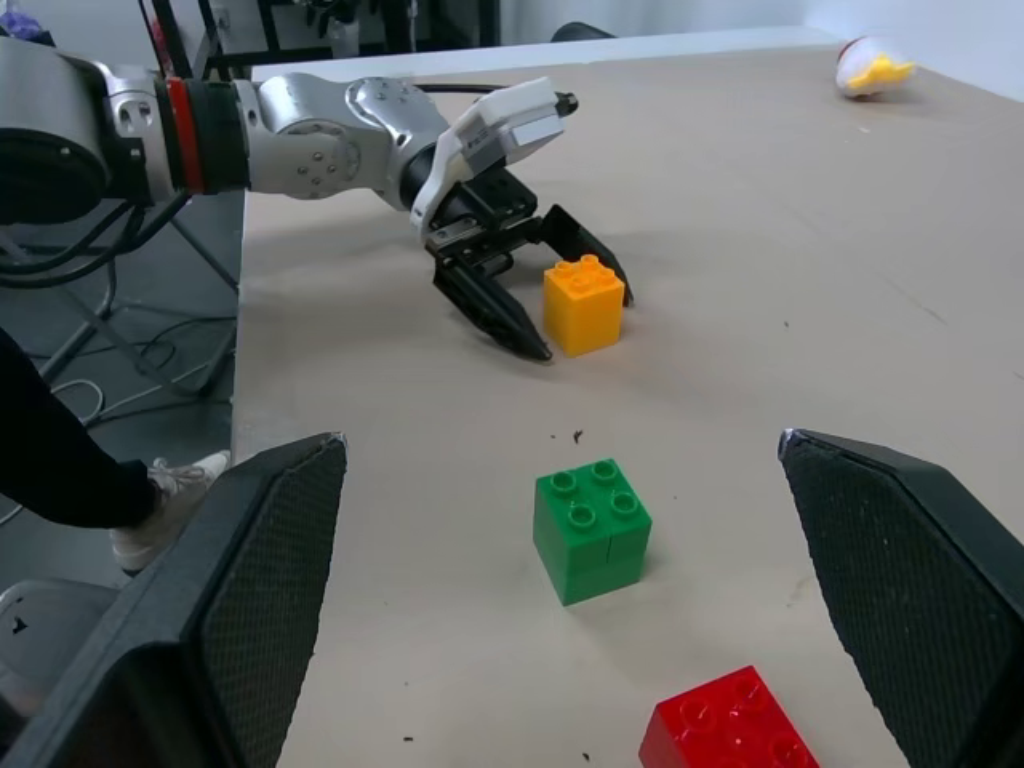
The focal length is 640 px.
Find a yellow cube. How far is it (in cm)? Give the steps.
Location: (584, 295)
Endpoints: (584, 256), (584, 352)
Size in pixels = 352 - 256 = 96 px
Real size ≈ 4.9 cm
Distance = focal length · real size / size in pixels = 640 · 4.9 / 96 = 32.7 cm
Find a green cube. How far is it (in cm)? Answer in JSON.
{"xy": [592, 524], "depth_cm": 20.1}
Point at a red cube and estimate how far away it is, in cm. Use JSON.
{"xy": [727, 724], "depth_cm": 15.6}
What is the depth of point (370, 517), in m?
0.252
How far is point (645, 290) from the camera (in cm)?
37.3
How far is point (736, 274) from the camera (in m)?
0.386
